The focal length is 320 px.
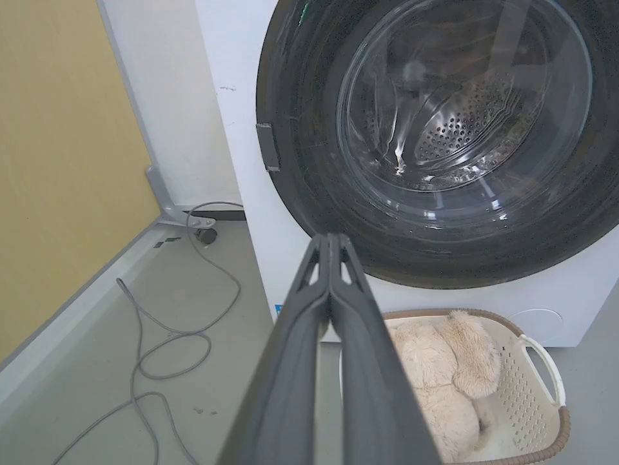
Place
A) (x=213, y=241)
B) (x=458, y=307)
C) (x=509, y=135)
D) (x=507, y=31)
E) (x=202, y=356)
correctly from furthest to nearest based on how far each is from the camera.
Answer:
(x=213, y=241) → (x=202, y=356) → (x=458, y=307) → (x=509, y=135) → (x=507, y=31)

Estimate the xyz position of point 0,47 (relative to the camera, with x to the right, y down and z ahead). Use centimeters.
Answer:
(-61.9, -37.0, 63.3)

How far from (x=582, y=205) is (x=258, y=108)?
434 millimetres

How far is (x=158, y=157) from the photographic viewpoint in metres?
1.106

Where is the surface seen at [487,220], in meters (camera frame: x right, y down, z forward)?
(0.259, -0.017, 0.442)

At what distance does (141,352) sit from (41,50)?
0.721 m

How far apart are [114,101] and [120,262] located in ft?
1.546

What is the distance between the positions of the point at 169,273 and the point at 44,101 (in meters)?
0.531

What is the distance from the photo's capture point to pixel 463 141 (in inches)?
17.38

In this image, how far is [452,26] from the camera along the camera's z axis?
1.121 feet

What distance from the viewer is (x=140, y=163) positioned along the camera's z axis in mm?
1040

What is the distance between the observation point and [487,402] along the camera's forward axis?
503 millimetres

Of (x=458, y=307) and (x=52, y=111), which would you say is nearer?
(x=458, y=307)

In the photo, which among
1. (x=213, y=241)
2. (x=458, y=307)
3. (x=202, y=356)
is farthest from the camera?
(x=213, y=241)

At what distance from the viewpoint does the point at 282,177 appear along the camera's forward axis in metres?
0.429

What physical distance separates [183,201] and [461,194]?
3.309ft

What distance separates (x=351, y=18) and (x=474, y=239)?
13.02 inches

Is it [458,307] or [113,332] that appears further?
[113,332]

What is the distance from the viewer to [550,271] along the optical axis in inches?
18.89

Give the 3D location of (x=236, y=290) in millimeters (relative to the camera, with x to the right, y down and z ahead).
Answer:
(-200, 161, 899)

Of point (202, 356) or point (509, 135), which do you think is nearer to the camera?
point (509, 135)

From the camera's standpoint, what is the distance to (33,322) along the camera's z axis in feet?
2.470

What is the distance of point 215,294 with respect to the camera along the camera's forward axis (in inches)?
35.40
